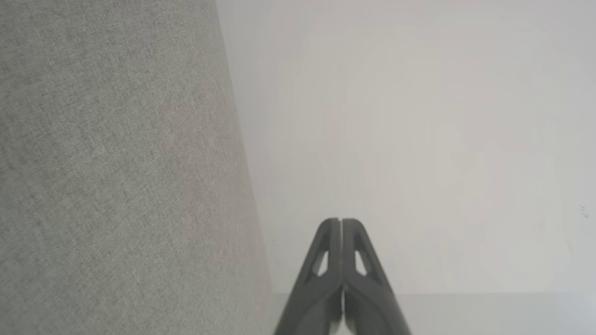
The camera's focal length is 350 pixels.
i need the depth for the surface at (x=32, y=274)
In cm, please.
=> Around 16.5 cm.
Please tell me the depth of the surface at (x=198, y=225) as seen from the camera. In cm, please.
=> 32.0 cm.
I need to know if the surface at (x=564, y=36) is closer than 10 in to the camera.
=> No
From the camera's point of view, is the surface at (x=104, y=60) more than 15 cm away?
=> Yes
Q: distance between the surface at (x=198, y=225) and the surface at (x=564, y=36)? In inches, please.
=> Looks like 22.8 in.
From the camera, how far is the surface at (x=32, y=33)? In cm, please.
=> Approximately 17.0 cm.
